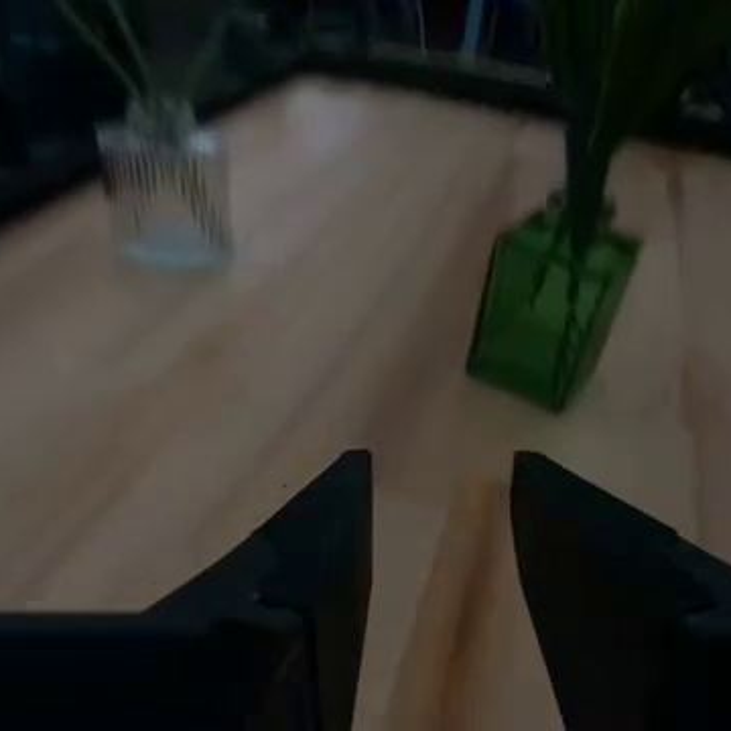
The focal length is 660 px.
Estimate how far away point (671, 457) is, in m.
0.288
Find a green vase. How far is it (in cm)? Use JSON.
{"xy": [553, 295], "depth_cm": 28.1}
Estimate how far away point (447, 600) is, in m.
0.221
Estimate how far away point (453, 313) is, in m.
0.361
